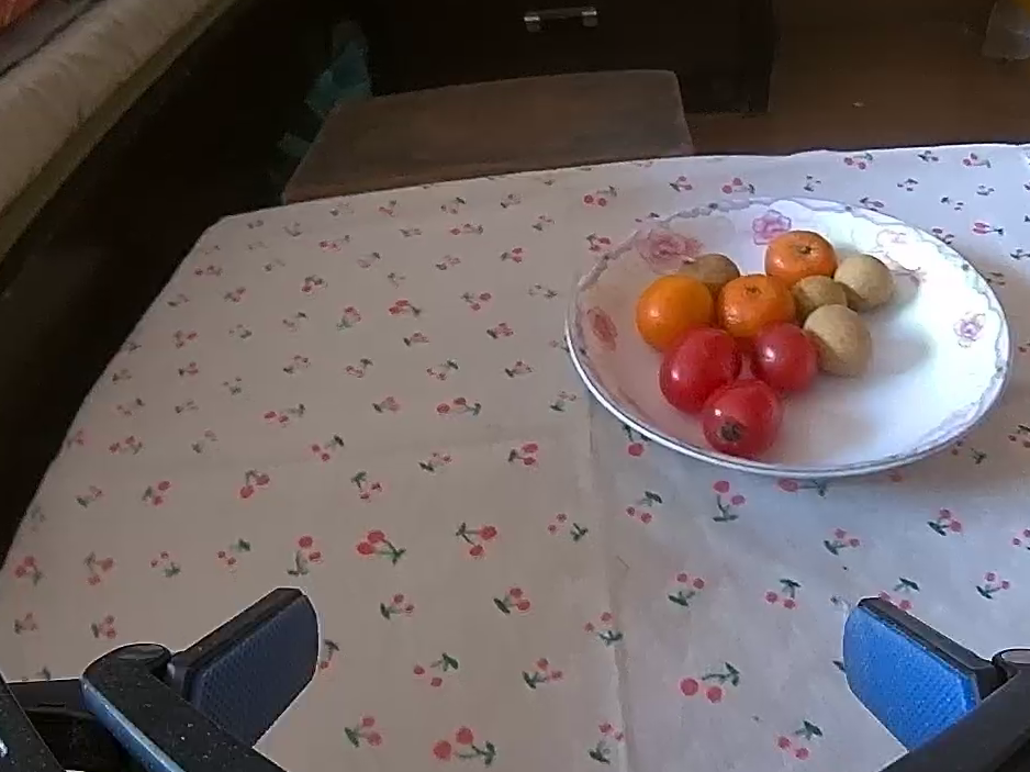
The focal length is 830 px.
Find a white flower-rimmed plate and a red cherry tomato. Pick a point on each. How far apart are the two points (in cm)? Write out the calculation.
White flower-rimmed plate: pixel (939, 369), depth ≈ 33.2 cm
Red cherry tomato: pixel (786, 359), depth ≈ 32.3 cm
Offset across the image ≈ 7.2 cm
Depth offset = 33.2 - 32.3 = 0.9 cm
Distance = sqrt(offset across the image^2 + depth offset^2) = sqrt(7.2^2 + 0.9^2) = 7.3 cm
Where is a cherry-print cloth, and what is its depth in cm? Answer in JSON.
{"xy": [573, 626], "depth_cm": 27.5}
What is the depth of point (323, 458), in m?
0.338
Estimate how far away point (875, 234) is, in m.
0.381
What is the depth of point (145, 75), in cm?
53.2
